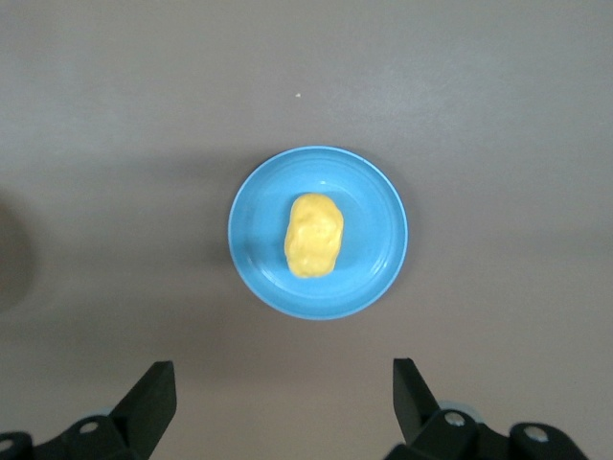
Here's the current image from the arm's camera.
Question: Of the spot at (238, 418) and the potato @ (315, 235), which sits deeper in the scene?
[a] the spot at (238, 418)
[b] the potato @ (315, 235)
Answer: a

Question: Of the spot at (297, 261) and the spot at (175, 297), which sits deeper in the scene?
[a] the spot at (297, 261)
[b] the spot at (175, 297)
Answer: b

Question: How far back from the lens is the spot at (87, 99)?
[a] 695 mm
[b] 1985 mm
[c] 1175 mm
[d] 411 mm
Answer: d

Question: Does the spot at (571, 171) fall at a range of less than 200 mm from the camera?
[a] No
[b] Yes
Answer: a

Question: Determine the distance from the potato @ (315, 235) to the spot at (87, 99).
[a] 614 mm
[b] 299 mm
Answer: b

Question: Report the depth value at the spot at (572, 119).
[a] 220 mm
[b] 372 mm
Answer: b

